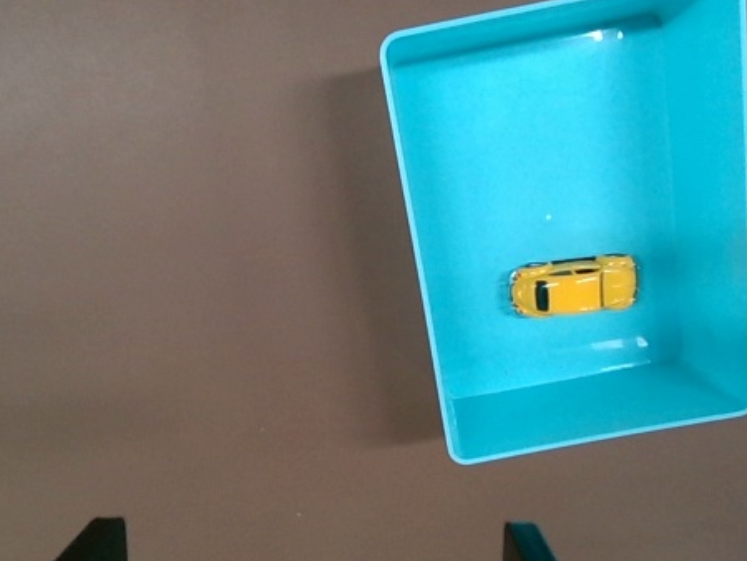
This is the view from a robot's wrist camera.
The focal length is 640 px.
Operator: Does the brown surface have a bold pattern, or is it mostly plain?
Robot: Mostly plain
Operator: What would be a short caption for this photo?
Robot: Yellow toy car in a blue bin
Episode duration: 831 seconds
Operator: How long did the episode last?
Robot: 831 seconds
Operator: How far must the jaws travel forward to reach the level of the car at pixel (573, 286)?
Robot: Roughly 38.0 centimetres.
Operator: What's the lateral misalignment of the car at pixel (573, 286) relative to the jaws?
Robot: Right 19.0 centimetres.
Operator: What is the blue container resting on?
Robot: A brown surface
